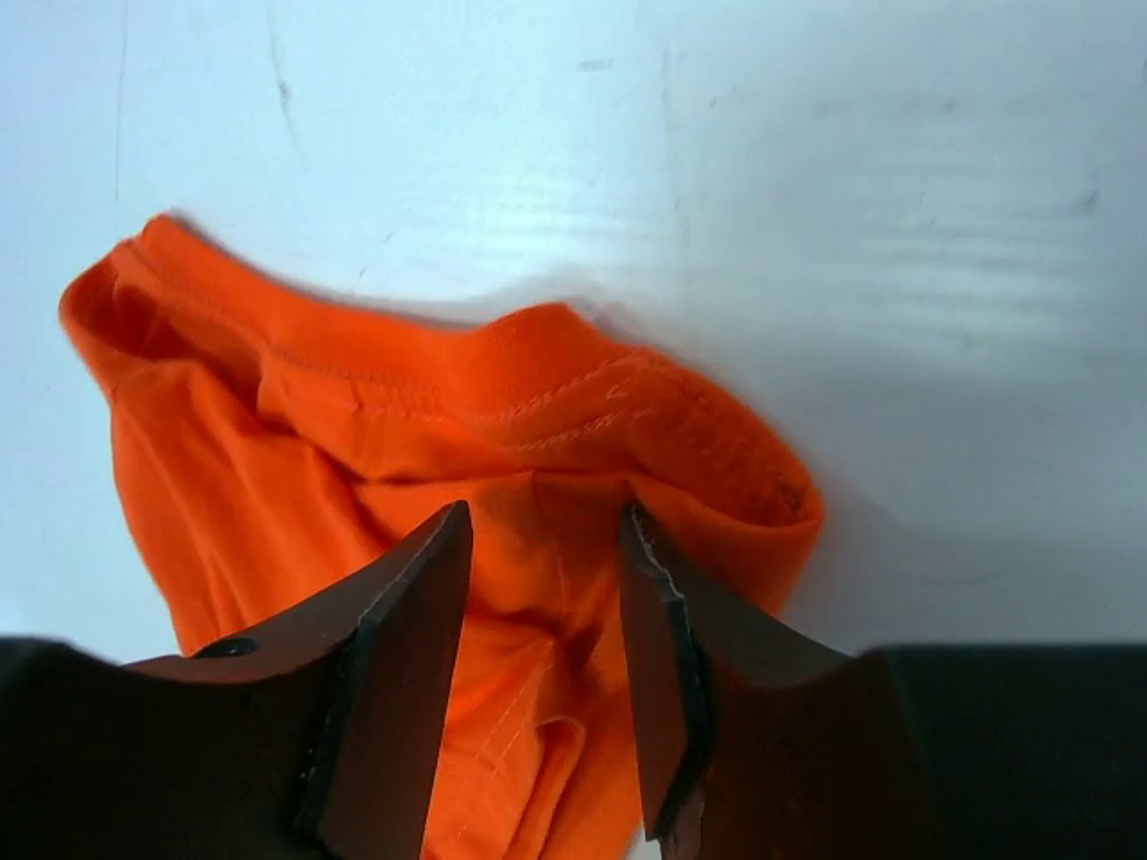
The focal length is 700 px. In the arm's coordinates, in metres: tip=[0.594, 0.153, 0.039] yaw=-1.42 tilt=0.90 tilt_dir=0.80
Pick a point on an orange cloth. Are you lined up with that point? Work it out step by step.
Orange cloth: pixel (293, 429)
Going straight down, the gripper lands at: (559, 512)
Gap right in the picture ≈ -0.099 m
Gap up in the picture ≈ 0.006 m
Picture right, in the arm's axes = (cos(yaw), sin(yaw)) = (cos(-1.42), sin(-1.42)) = (0.150, -0.989)
Picture up, in the arm's axes = (-sin(yaw), cos(yaw)) = (0.989, 0.150)
Move = gap right × picture right + gap up × picture up = -0.099 × (0.150, -0.989) + 0.006 × (0.989, 0.150) = (-0.009, 0.099) m
New position = tip + move = (0.594, 0.153) + (-0.009, 0.099) = (0.585, 0.252) m
Distance to move = √((-0.009)² + 0.099²) = 0.099 m
Lined up (within 0.02 m)? 0.099 ≥ 0.02, so no
